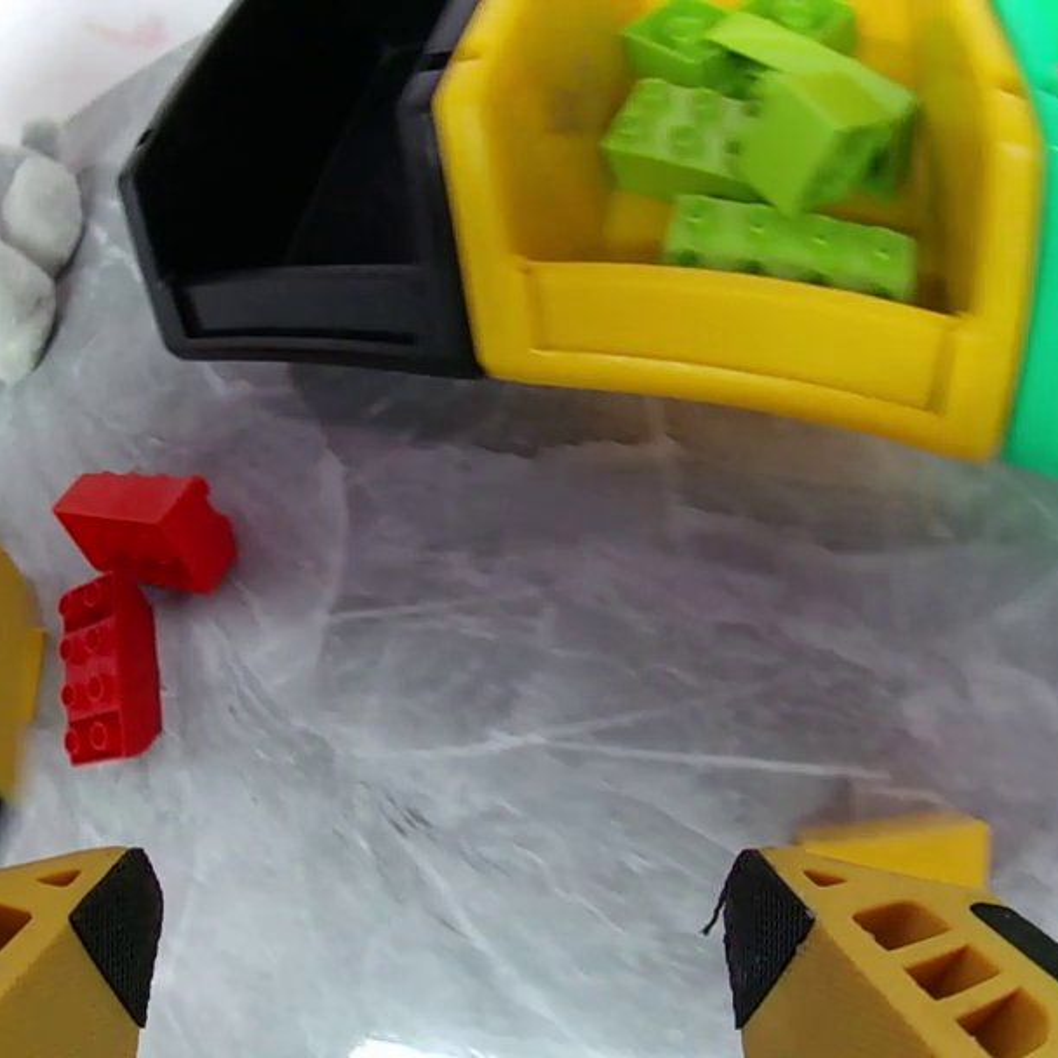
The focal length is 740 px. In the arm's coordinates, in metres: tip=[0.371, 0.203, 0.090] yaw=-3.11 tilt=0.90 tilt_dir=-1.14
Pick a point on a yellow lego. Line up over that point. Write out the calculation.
Yellow lego: at (945, 846)
Going straight down, the gripper lands at: (597, 841)
Gap right in the picture: about 0.077 m
Gap up in the picture: about -0.006 m
Picture right, in the arm's axes = (cos(yaw), sin(yaw)) = (cos(-3.11), sin(-3.11)) = (-1.000, -0.032)
Picture up, in the arm's axes = (-sin(yaw), cos(yaw)) = (0.032, -1.000)
Move = gap right * picture right + gap up * picture up = 0.077 * (-1.000, -0.032) + (-0.006) * (0.032, -1.000) = (-0.077, 0.004) m
New position = tip + move = (0.371, 0.203) + (-0.077, 0.004) = (0.294, 0.207) m
Distance to move = sqrt((-0.077)^2 + 0.004^2) = 0.077 m
Already lined up (within 0.02 m)? 0.077 >= 0.02, so no
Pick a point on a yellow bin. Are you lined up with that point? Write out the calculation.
Yellow bin: at (573, 307)
Going straight down, the gripper lands at: (597, 841)
Gap right in the picture: about 0.015 m (measured in the arm's xy plane; from this camera angle, the point appears left of the landing spot)
Gap up in the picture: about 0.111 m
Picture right, in the arm's axes = (cos(yaw), sin(yaw)) = (cos(-3.11), sin(-3.11)) = (-1.000, -0.032)
Picture up, in the arm's axes = (-sin(yaw), cos(yaw)) = (0.032, -1.000)
Move = gap right * picture right + gap up * picture up = 0.015 * (-1.000, -0.032) + 0.111 * (0.032, -1.000) = (-0.011, -0.111) m
New position = tip + move = (0.371, 0.203) + (-0.011, -0.111) = (0.360, 0.092) m
Distance to move = sqrt((-0.011)^2 + (-0.111)^2) = 0.112 m
Lined up (within 0.02 m)? 0.112 >= 0.02, so no
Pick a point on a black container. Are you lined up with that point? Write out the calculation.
Black container: at (282, 185)
Going straight down, the gripper lands at: (597, 841)
Gap right in the picture: about -0.089 m
Gap up in the picture: about 0.218 m
Picture right, in the arm's axes = (cos(yaw), sin(yaw)) = (cos(-3.11), sin(-3.11)) = (-1.000, -0.032)
Picture up, in the arm's axes = (-sin(yaw), cos(yaw)) = (0.032, -1.000)
Move = gap right * picture right + gap up * picture up = -0.089 * (-1.000, -0.032) + 0.218 * (0.032, -1.000) = (0.096, -0.215) m
New position = tip + move = (0.371, 0.203) + (0.096, -0.215) = (0.467, -0.012) m
Distance to move = sqrt(0.096^2 + (-0.215)^2) = 0.235 m
Lined up (within 0.02 m)? 0.235 >= 0.02, so no
